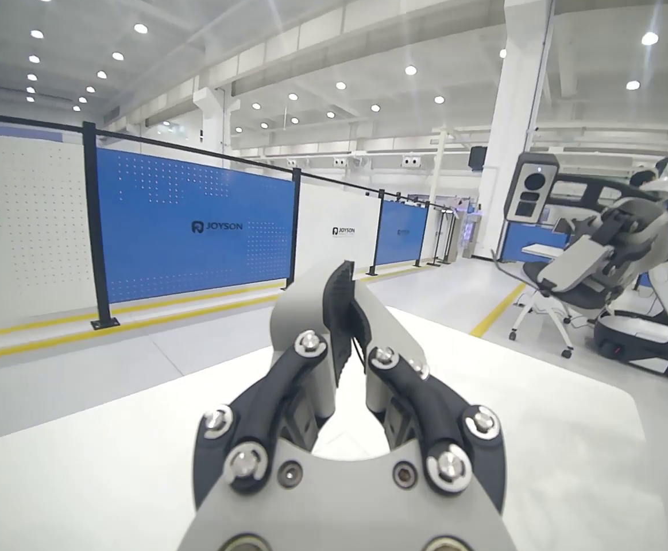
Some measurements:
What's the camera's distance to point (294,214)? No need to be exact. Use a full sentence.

From the viewpoint of this photo, point (294,214) is 8 feet away.

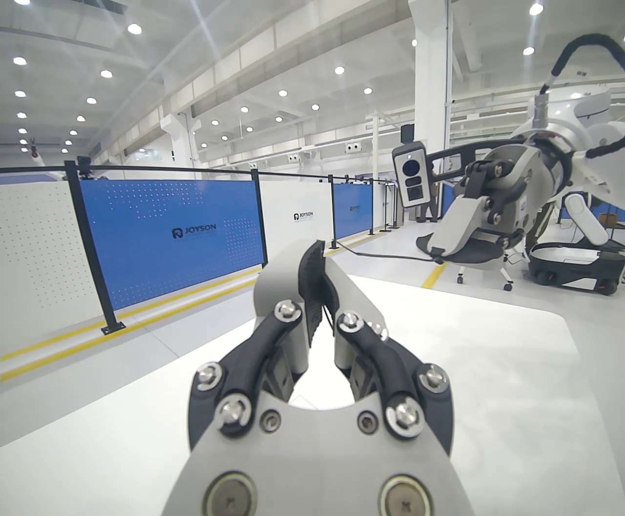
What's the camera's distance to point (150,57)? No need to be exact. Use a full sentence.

From the viewpoint of this photo, point (150,57) is 11 feet away.

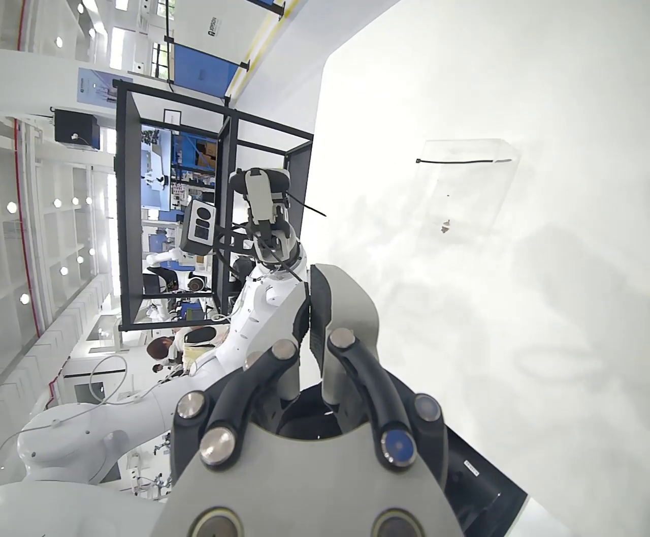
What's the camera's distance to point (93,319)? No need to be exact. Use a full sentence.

From the viewpoint of this photo, point (93,319) is 14 feet away.

